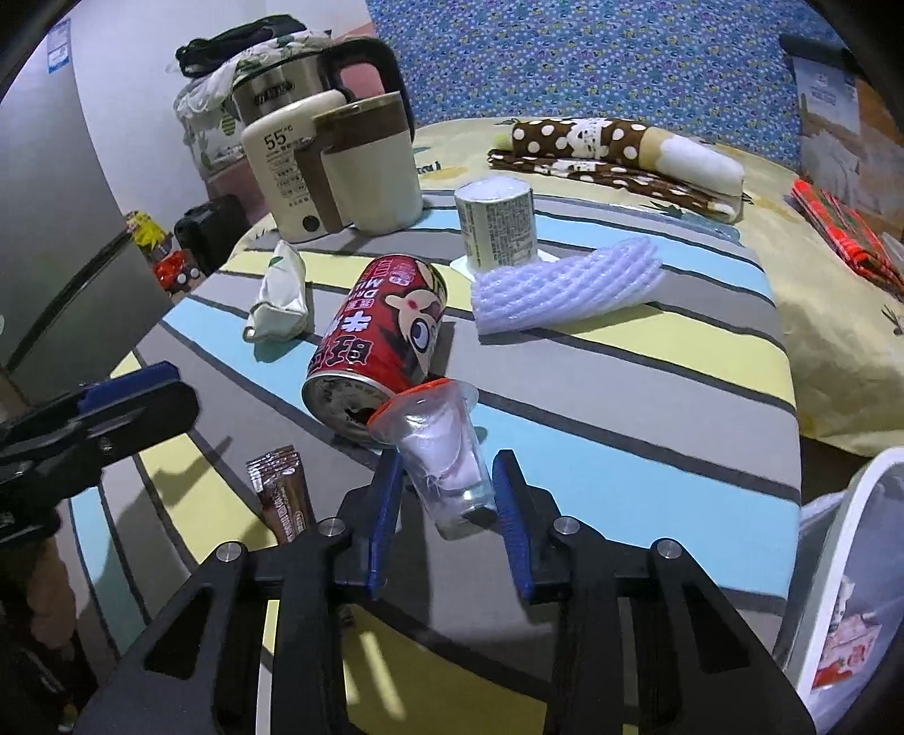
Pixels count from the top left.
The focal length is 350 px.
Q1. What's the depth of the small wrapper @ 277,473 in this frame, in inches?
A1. 5.7 in, roughly.

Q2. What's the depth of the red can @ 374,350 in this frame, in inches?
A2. 5.2 in, roughly.

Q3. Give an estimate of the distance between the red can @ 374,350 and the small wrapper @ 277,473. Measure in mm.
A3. Best guess: 77 mm.

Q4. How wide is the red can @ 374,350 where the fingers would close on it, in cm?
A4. Around 4.7 cm across.

